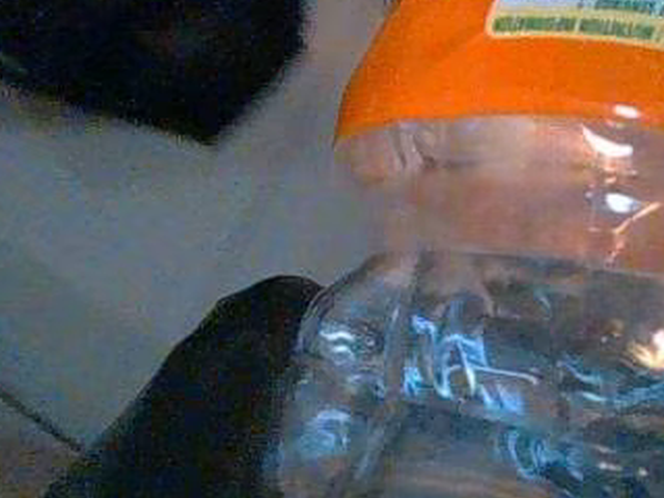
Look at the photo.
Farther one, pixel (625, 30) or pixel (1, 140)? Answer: pixel (1, 140)
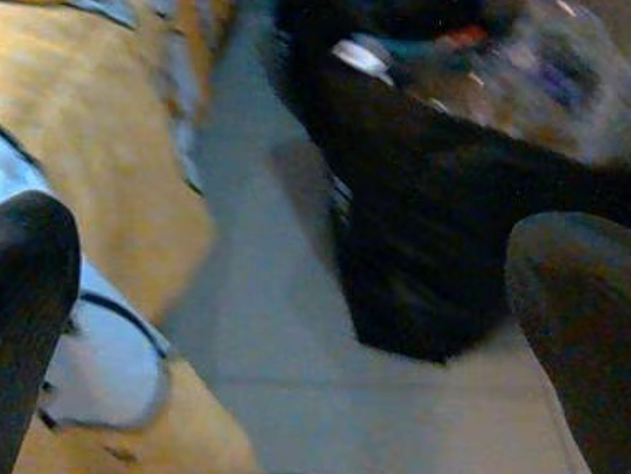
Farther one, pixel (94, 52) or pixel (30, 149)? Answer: pixel (94, 52)
